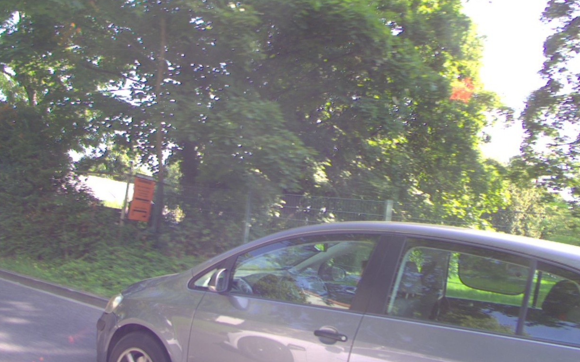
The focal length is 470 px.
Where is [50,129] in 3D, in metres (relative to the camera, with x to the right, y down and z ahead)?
(-5.17, -1.08, 9.91)

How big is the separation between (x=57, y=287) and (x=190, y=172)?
5.35 meters

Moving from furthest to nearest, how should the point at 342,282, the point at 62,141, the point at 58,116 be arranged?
the point at 62,141
the point at 58,116
the point at 342,282

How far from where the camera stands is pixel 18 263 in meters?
8.79

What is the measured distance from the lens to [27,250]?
8.93 meters

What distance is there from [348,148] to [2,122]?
770cm

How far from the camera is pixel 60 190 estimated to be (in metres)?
9.84

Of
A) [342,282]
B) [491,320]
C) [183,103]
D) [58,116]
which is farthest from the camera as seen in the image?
[58,116]

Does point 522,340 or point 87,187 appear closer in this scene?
point 522,340

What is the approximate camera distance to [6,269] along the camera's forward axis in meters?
8.39

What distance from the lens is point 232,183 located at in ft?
29.5

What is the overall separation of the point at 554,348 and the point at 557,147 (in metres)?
16.0

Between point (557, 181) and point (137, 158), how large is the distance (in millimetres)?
12525

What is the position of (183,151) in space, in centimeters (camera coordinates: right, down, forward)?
(-282, -74, 1234)

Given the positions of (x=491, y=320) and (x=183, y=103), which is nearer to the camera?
(x=491, y=320)

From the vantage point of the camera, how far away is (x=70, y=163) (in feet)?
37.5

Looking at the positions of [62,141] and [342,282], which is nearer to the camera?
[342,282]

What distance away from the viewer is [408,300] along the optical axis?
272 centimetres

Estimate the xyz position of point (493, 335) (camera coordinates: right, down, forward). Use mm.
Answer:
(1473, 1087, 3433)

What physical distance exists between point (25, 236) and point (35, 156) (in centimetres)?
159

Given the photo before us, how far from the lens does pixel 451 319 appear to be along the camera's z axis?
7.99ft

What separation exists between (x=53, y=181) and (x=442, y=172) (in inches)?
449

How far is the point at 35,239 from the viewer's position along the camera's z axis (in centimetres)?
909
